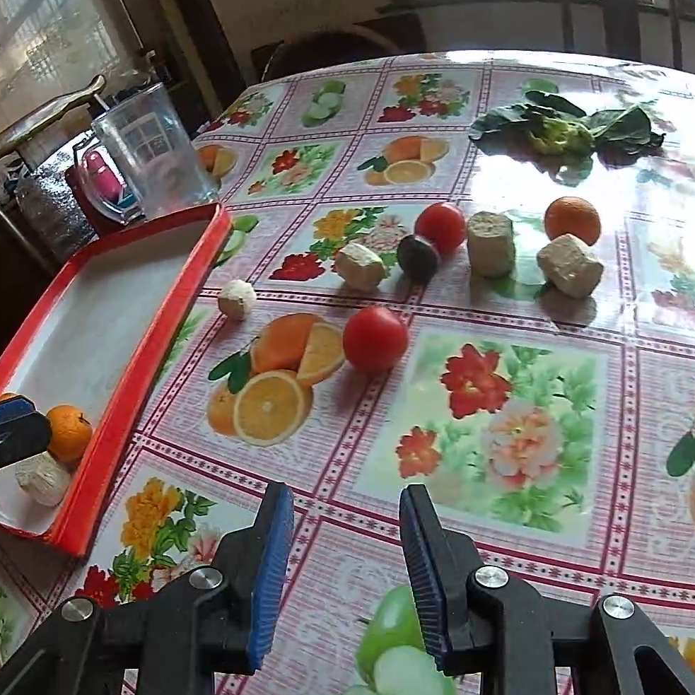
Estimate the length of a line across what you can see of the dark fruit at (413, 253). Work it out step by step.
Real span ≈ 2.8 cm
Edge pixels: (400, 240), (434, 274)
Span in the image = √((434 - 400)² + (274 - 240)²) = 48 px
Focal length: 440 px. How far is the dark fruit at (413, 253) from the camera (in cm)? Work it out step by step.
Depth = focal length × real span / span in the image = 440 × 2.8 / 48 = 25.7 cm
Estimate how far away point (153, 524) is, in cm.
20.0
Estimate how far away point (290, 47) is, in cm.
143.3
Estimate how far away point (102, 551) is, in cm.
19.7
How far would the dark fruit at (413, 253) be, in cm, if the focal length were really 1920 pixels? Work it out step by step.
Depth = focal length × real span / span in the image = 1920 × 2.8 / 48 = 112.0 cm
